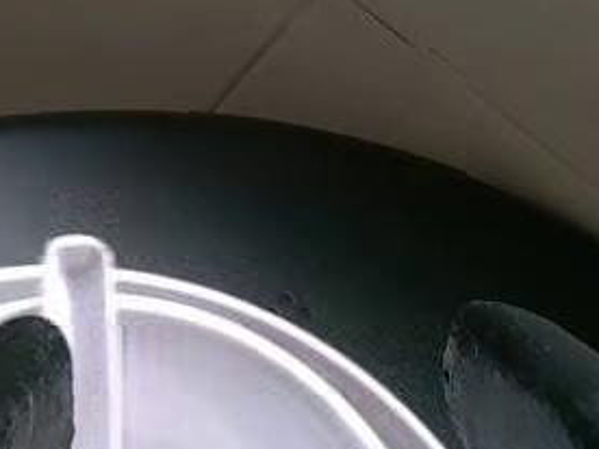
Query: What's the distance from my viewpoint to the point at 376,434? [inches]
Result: 7.0 in
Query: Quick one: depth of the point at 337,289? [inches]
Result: 9.9 in
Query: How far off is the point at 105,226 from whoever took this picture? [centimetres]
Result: 21.9 cm
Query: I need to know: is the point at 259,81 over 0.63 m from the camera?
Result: No
